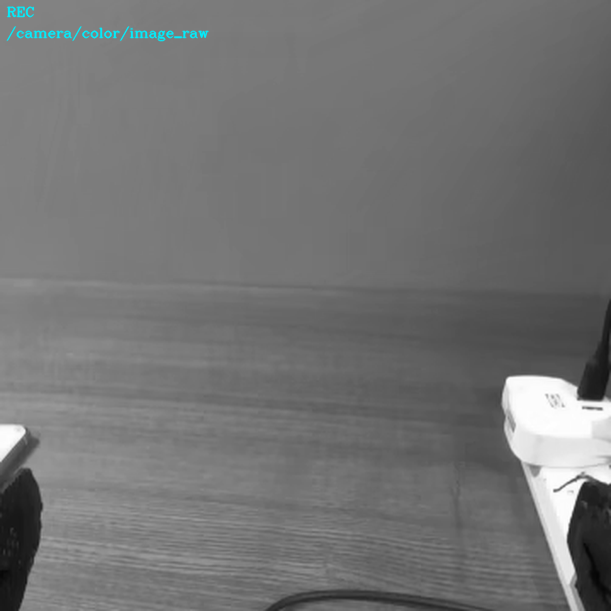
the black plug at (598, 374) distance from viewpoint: 33.2 centimeters.
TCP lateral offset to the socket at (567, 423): Right: 15.3 centimeters.
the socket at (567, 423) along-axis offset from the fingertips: 19.4 centimeters.
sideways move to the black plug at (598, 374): Right: 17.5 centimeters.
